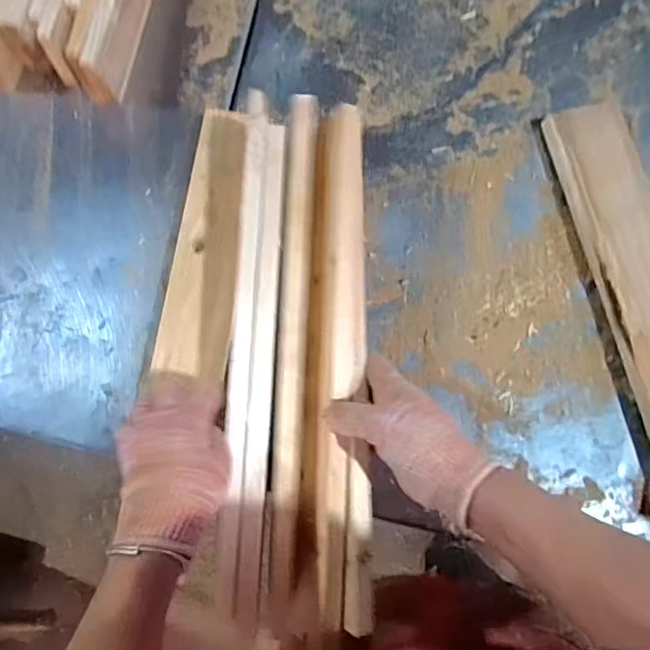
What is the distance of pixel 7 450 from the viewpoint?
119.3cm

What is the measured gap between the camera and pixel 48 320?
57.4cm

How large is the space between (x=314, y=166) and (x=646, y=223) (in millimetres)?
379

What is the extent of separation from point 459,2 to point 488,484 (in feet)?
1.934

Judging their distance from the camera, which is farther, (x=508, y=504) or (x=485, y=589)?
(x=485, y=589)

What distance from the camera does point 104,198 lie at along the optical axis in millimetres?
613

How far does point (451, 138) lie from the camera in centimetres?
65.7

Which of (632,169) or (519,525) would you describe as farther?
(632,169)

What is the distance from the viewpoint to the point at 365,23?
2.229 feet

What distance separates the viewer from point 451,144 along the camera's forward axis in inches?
25.78

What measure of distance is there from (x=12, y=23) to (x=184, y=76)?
0.196 meters

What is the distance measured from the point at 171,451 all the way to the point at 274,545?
0.446 feet

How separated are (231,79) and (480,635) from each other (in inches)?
28.72

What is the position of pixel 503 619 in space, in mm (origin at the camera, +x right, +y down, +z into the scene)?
(200, 342, 630)

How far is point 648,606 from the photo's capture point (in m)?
0.337

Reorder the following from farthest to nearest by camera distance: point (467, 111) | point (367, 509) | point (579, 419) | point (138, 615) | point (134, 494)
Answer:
1. point (467, 111)
2. point (579, 419)
3. point (367, 509)
4. point (134, 494)
5. point (138, 615)

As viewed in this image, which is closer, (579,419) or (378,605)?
(579,419)

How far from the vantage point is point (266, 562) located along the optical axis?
469 millimetres

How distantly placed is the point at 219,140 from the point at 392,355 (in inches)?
12.26

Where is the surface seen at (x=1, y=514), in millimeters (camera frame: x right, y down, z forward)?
(-801, 469, 1186)

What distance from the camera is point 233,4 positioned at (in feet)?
2.207

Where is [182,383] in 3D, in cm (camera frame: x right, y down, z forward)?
(-13.5, 5.6, 47.9)

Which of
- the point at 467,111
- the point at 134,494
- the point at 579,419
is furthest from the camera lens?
the point at 467,111
